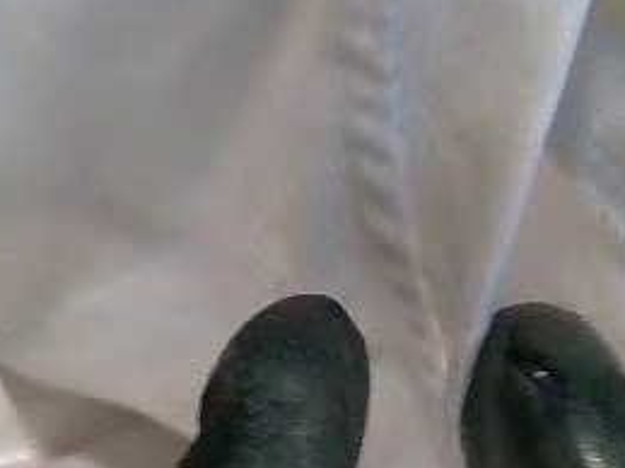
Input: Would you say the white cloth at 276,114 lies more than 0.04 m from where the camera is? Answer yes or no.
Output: Yes
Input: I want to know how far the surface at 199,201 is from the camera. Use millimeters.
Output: Roughly 119 mm
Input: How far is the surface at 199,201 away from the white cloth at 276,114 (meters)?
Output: Roughly 0.019 m
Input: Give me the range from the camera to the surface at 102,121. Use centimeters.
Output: Roughly 12.1 cm
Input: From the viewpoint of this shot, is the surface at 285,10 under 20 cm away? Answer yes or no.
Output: Yes
